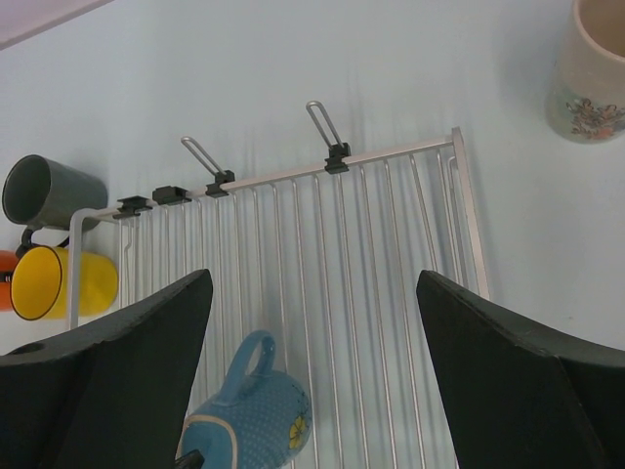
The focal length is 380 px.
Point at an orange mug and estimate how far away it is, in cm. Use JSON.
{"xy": [7, 256], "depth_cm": 51.6}
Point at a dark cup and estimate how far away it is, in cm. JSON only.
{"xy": [44, 178], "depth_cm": 50.3}
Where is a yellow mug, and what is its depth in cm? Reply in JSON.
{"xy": [40, 278], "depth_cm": 45.8}
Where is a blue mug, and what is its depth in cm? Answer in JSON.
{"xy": [252, 425], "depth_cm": 27.9}
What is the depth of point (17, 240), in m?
0.596
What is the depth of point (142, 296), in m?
0.490
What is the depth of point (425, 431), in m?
0.350
